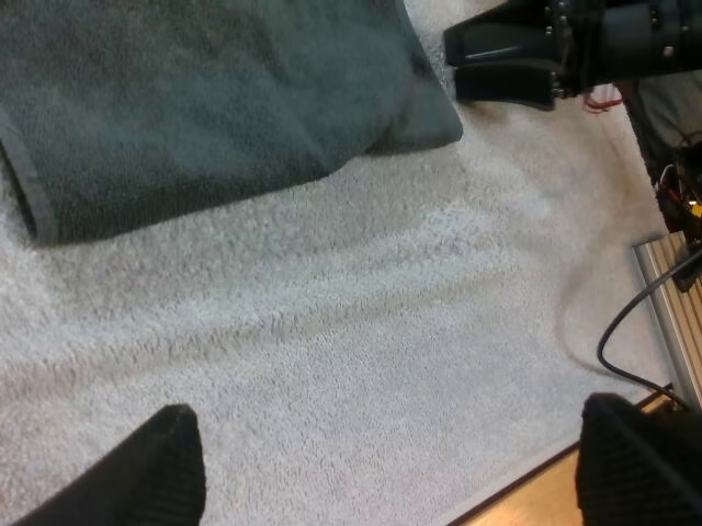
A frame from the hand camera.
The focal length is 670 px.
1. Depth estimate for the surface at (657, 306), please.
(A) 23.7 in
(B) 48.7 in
A
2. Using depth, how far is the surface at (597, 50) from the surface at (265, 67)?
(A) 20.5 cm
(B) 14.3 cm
A
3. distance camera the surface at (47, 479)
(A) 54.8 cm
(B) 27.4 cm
B
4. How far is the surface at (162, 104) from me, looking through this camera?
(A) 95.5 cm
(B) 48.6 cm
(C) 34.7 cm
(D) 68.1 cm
C
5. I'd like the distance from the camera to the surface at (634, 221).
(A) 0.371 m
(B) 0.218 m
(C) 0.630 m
C
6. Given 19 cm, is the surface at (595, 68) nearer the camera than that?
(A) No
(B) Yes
A
